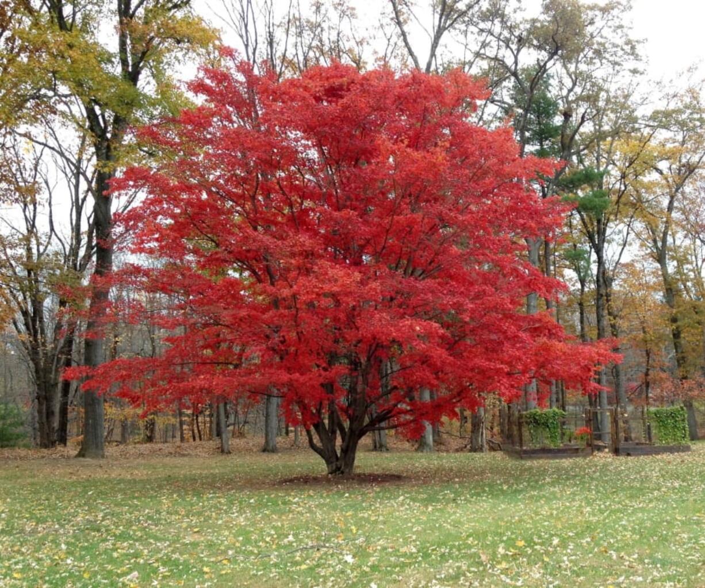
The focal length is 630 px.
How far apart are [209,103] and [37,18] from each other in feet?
21.1

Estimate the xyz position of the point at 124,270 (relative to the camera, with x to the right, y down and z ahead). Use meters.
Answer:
(-4.60, -0.48, 12.76)

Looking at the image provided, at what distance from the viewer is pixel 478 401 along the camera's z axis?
13141mm

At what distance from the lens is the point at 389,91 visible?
12.2 meters

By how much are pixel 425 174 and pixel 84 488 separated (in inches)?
368

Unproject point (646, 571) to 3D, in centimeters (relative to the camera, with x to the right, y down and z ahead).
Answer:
(274, 258, 590)

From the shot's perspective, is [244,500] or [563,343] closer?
[244,500]

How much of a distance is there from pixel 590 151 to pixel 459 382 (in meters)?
22.1

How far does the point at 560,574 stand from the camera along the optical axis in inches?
231

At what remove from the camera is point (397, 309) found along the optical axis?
1168 cm

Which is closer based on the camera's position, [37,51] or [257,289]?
[257,289]

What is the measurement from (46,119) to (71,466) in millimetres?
10283

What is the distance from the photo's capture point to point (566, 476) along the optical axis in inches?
542

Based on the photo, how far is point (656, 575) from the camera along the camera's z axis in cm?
574

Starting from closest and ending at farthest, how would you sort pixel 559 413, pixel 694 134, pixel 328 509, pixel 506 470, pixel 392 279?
pixel 328 509 → pixel 392 279 → pixel 506 470 → pixel 559 413 → pixel 694 134

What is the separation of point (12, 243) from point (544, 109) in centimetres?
2087

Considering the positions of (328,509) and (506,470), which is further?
(506,470)

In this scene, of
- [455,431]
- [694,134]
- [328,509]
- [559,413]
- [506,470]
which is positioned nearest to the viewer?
[328,509]

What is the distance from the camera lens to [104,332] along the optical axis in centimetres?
1641

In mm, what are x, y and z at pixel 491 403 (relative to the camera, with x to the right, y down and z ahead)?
(6322, 4987, 28781)

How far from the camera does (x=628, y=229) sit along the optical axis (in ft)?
108

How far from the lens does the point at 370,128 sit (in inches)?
496

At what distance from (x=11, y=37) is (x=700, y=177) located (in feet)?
95.8
